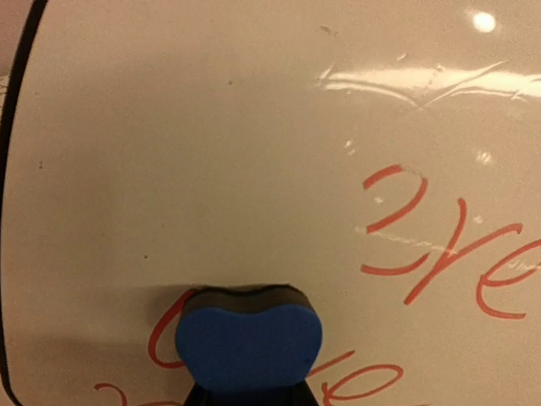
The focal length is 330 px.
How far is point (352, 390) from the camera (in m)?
0.109
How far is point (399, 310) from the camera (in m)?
0.095
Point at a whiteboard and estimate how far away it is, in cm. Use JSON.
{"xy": [352, 152], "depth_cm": 8.0}
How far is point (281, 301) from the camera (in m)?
0.081
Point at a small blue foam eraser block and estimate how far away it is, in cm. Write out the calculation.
Position in the image: (250, 340)
Endpoints: (175, 341), (321, 337)
Size in the image = sqrt((321 - 175)^2 + (341 - 337)^2) = 146 px
True size: about 3.7 cm
Depth = focal length * true size / size in the image = 330 * 3.7 / 146 = 8.4 cm
